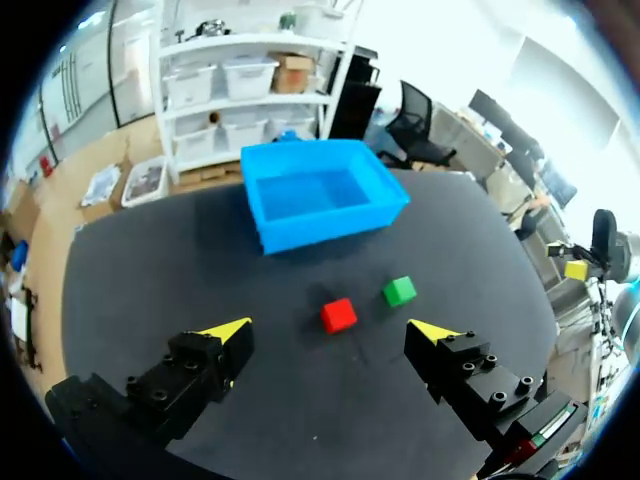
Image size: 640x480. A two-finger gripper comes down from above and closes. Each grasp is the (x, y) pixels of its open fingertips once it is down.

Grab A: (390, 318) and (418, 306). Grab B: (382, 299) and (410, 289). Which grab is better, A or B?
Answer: B

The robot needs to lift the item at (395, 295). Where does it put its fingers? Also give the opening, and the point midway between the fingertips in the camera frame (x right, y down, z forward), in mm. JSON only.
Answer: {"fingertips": [[378, 280], [414, 305]], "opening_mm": 66, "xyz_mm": [96, 69, 284]}

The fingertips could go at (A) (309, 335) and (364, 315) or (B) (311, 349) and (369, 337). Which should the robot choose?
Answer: A

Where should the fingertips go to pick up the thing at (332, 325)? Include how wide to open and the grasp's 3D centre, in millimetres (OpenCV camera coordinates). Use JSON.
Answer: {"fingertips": [[305, 324], [362, 313]], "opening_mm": 74, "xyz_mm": [8, 90, 245]}

